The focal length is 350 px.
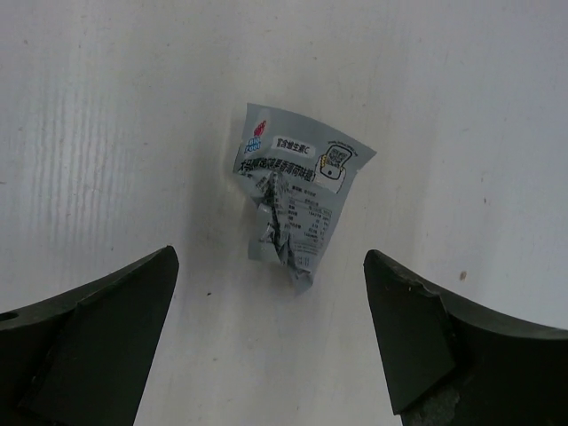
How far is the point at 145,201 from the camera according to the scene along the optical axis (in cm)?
19.1

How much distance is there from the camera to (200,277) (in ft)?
0.670

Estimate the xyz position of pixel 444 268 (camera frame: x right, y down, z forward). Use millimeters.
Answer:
(112, 35, 243)

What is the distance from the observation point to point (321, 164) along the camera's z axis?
20.7 centimetres

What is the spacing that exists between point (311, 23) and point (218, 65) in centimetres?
5.9

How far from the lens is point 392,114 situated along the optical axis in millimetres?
217

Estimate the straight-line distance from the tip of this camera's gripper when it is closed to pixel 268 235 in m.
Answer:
0.025

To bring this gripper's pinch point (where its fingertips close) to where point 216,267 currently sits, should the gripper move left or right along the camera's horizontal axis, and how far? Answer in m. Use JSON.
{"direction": "left", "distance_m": 0.034}

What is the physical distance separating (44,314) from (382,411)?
0.243 metres

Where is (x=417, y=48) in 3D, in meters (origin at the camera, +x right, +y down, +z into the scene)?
(0.083, -0.106, 0.215)

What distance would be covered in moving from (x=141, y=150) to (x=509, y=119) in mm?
241

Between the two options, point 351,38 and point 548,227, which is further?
point 548,227

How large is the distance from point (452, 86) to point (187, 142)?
0.171m

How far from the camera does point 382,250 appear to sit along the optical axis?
0.230 meters

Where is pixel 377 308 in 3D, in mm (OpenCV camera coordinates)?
(35, 34, 131)

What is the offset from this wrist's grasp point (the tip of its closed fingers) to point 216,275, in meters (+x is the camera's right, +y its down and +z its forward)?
(-0.034, 0.017, 0.057)

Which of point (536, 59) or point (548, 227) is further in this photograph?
point (548, 227)

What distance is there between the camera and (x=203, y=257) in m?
0.203

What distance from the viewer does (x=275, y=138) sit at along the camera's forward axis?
0.184 meters

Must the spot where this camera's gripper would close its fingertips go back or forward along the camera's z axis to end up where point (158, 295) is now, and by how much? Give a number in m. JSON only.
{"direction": "back", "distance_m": 0.018}

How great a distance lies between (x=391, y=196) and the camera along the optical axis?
0.226m

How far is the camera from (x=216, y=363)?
215 mm

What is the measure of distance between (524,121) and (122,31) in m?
0.260

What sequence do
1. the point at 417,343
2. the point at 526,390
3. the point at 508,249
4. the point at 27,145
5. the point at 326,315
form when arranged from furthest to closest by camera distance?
the point at 508,249 > the point at 326,315 > the point at 27,145 > the point at 417,343 > the point at 526,390

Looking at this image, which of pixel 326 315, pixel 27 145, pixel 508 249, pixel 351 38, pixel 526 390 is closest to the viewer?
pixel 526 390

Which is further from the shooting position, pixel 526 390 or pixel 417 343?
pixel 417 343
